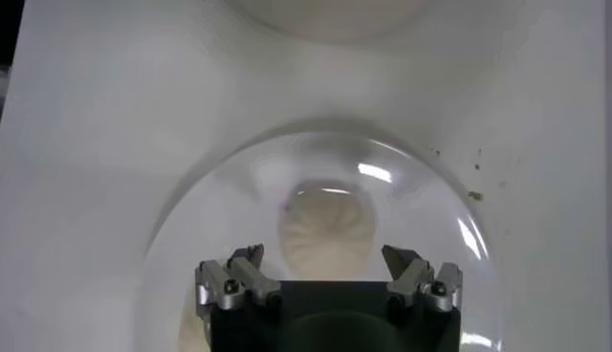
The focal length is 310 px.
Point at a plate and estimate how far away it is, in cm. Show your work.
Position in the image: (239, 208)
Edges: (153, 242), (484, 241)
Size in the image = √((484 - 153)² + (242 - 241)²) = 331 px
True size ≈ 30.7 cm
Distance = focal length × true size / size in the image = 310 × 30.7 / 331 = 28.8 cm
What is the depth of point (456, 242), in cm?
30.5
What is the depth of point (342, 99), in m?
0.31
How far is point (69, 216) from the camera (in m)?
0.27
